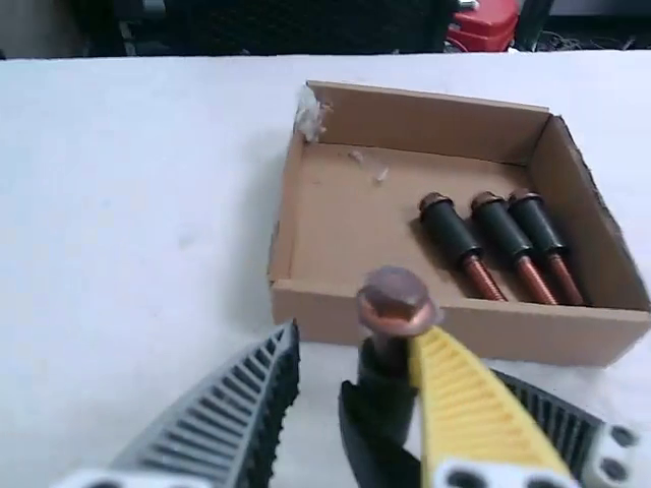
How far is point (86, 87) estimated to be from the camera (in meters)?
0.30

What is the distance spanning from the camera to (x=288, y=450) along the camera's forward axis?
17.8 cm

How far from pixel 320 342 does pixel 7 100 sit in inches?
9.98

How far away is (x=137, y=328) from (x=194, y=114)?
0.15 meters

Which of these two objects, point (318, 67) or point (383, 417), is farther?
point (318, 67)

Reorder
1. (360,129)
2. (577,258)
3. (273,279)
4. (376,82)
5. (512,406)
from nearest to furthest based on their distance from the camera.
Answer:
(512,406) < (273,279) < (577,258) < (360,129) < (376,82)

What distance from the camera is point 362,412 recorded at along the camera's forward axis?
129 mm

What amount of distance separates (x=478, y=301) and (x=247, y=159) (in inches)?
6.47

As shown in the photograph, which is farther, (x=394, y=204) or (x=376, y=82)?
(x=376, y=82)

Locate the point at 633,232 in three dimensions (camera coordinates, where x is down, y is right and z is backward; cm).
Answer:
(-0.8, 17.8, -26.8)

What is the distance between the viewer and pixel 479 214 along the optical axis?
0.24 m

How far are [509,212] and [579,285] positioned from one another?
48 mm

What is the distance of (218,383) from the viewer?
0.10 meters

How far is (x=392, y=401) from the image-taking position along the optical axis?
12.8 centimetres

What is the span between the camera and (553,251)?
225mm

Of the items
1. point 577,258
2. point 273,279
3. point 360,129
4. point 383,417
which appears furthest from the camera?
point 360,129

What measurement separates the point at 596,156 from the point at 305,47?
1.306ft

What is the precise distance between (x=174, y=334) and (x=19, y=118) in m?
0.18

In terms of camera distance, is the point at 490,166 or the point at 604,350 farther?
the point at 490,166

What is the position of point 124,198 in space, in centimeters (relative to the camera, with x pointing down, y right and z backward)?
(-2.5, -10.9, -24.9)

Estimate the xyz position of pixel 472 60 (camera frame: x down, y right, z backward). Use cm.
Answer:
(-15.3, 12.0, -38.1)

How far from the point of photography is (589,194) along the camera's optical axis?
0.22 meters

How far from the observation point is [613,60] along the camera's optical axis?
41.0 cm
